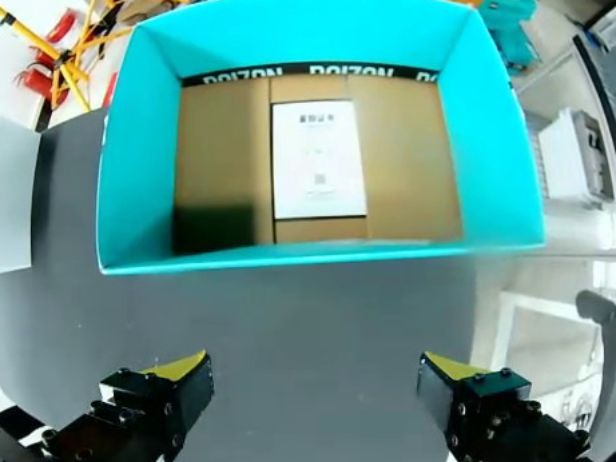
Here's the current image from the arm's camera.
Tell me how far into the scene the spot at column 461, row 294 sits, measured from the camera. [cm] 33.8 cm
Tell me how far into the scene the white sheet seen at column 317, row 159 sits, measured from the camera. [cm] 35.7 cm
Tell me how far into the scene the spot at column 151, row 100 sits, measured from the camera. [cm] 28.5 cm
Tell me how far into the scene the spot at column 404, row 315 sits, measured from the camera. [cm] 33.9 cm
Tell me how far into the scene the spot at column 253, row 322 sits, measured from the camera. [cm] 34.3 cm
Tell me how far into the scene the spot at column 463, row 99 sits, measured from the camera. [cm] 29.8 cm
